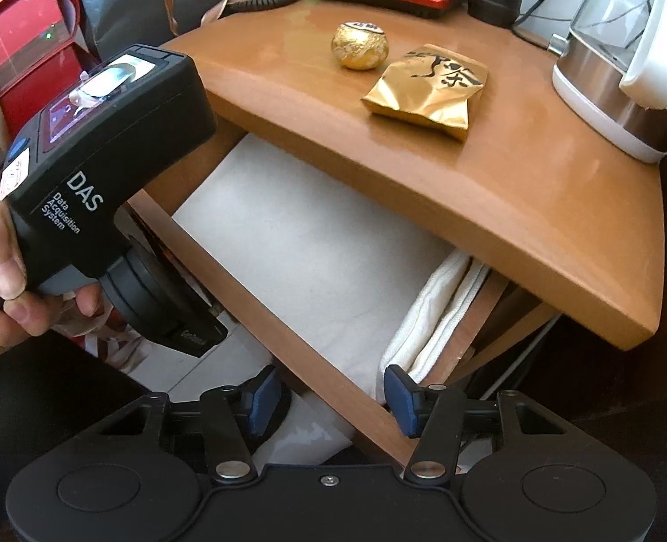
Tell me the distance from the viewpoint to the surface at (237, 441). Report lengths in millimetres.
about 63 millimetres
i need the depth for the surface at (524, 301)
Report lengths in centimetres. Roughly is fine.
about 23 centimetres
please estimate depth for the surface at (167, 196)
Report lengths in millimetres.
about 306 millimetres
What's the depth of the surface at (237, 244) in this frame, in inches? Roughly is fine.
about 12 inches
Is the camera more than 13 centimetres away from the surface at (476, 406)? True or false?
false
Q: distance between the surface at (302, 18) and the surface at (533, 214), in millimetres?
about 296 millimetres
